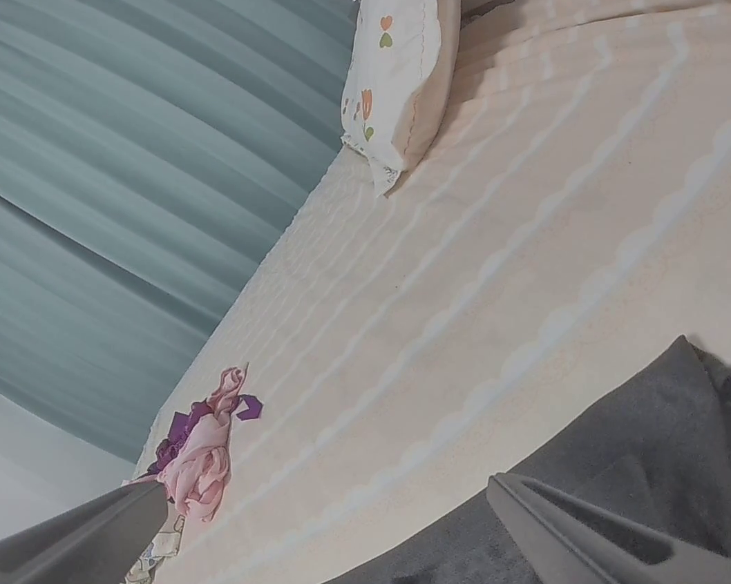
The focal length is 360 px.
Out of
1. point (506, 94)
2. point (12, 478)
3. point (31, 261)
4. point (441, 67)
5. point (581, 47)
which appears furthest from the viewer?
point (12, 478)

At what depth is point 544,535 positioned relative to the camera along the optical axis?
6.7cm

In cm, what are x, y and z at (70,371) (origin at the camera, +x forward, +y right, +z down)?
(171.1, -178.4, 47.7)

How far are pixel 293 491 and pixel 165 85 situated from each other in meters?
1.518

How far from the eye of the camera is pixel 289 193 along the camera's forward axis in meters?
1.471

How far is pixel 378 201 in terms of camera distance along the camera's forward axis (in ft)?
1.681

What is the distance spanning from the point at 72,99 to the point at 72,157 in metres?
0.257

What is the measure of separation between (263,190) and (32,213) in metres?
1.198

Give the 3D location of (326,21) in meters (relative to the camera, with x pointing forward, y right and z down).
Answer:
(1.172, -0.119, -1.029)

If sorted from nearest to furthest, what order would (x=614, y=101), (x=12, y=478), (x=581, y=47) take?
(x=614, y=101) < (x=581, y=47) < (x=12, y=478)

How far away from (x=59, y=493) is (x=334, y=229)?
9.036 ft

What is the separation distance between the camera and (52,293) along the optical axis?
4.816 ft

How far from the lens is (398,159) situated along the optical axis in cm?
45.9

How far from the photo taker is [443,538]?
0.154m

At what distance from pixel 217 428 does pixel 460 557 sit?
1.583ft

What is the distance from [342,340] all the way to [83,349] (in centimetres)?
203.6

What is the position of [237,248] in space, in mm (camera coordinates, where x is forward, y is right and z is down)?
(1554, -577, -202)

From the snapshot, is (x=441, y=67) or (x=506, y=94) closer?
(x=506, y=94)

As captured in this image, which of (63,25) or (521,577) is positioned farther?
(63,25)

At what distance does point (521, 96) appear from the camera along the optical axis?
344mm

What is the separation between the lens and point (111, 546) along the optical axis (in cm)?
5.3

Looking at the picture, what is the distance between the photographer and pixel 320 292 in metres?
0.525

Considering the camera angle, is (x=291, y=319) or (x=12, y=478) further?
(x=12, y=478)
